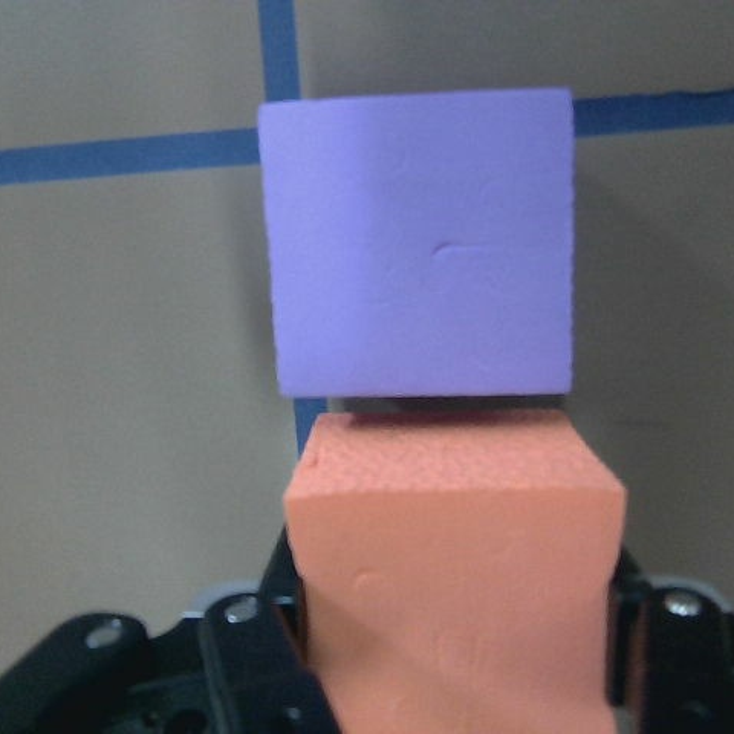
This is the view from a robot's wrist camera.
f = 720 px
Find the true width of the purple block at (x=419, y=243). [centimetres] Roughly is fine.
6 centimetres.
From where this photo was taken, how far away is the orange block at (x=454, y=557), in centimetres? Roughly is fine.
13 centimetres.
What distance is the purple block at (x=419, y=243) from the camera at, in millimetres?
139 millimetres.
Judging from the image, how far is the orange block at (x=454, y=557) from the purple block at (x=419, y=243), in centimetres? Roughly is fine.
6 centimetres.
